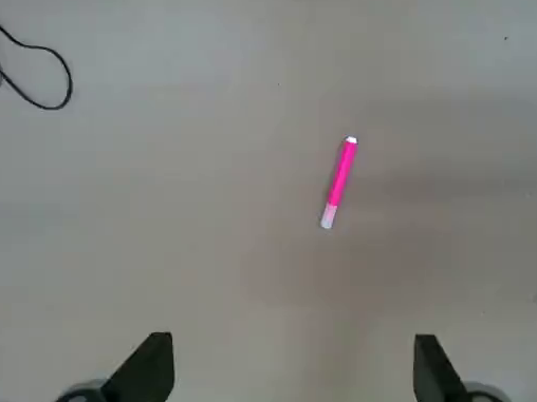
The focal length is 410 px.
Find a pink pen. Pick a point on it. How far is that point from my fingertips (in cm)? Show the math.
Where the fingertips would meet: at (296, 340), depth ≈ 15.6 cm
Pink pen: at (338, 183), depth ≈ 56.3 cm
Ahead = object depth - fingertip depth = 56.3 - 15.6 = 40.7 cm
Right of the fingertips ≈ 3.7 cm
Down from the fingertips ≈ -8.4 cm
Total distance = sqrt(ahead^2 + right^2 + down^2) = sqrt(40.7^2 + 3.7^2 + (-8.4)^2) = 41.7 cm
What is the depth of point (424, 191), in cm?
58.2
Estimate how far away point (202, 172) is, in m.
0.560
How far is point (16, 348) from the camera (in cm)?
62.9
